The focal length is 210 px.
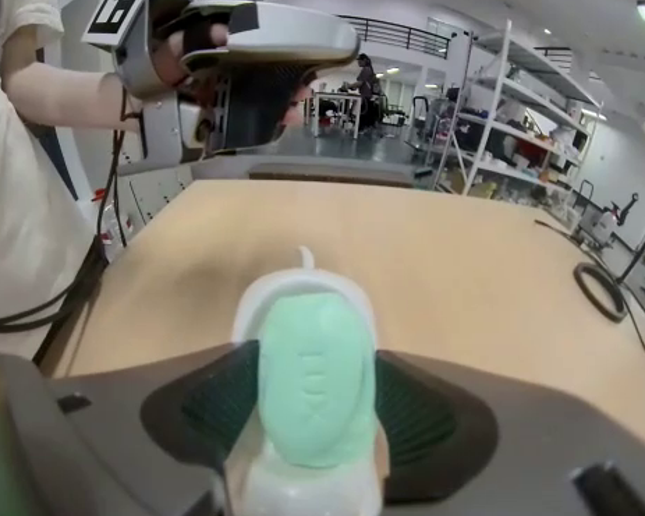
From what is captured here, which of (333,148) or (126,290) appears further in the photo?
(333,148)

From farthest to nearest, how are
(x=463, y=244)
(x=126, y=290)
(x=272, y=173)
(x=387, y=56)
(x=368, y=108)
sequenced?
(x=387, y=56) → (x=368, y=108) → (x=272, y=173) → (x=463, y=244) → (x=126, y=290)

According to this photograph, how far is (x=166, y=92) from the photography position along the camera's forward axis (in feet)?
0.293

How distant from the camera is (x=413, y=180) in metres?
2.459

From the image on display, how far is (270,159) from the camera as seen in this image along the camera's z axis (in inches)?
92.98

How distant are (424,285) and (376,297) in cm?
7.0

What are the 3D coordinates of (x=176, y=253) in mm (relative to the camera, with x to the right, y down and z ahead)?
(-203, -4, 257)

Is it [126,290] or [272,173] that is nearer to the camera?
[126,290]

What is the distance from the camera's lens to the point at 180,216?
32.4cm

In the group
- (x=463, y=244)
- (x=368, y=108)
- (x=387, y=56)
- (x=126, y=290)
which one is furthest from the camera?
(x=387, y=56)

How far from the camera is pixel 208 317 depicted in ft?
0.635

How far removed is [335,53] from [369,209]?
11.87 inches

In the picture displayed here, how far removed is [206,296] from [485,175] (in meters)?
2.853

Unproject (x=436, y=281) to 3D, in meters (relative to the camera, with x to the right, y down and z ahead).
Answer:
(0.149, 0.031, 0.257)

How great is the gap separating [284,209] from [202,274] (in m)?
0.182

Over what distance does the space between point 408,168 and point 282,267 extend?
2725mm

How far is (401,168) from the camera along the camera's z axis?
2460mm

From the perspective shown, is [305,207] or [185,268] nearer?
[185,268]

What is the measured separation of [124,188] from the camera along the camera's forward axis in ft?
3.906

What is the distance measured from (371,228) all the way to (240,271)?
0.212 m

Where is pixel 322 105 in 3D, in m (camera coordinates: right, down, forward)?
(0.013, -2.939, 3.478)

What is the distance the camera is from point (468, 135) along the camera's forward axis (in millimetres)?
3013

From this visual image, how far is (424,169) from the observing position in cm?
241.6
